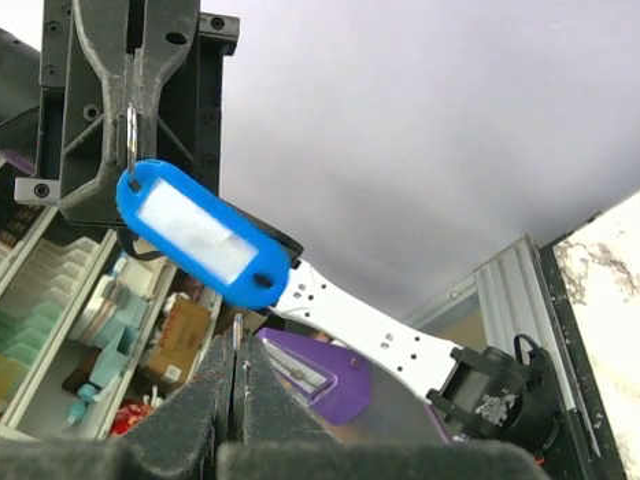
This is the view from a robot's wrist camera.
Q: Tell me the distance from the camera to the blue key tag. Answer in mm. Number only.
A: 128
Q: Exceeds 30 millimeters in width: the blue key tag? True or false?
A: False
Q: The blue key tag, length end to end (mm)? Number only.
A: 48
